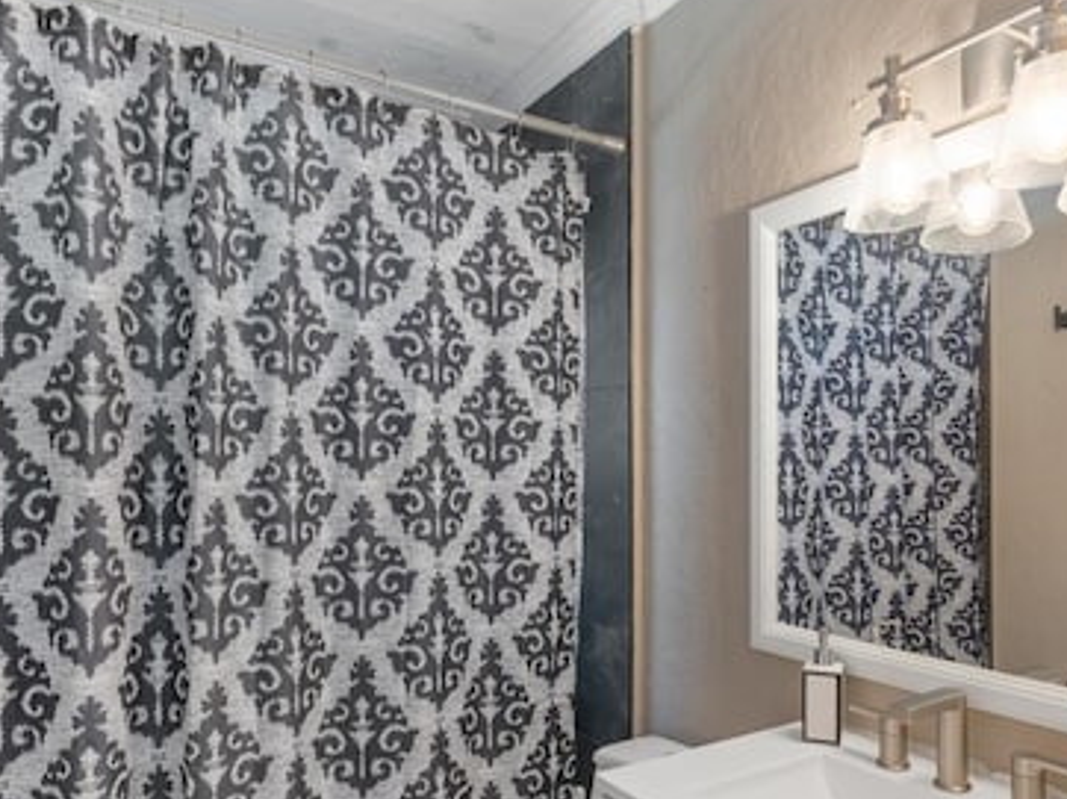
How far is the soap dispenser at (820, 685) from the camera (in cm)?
137.8
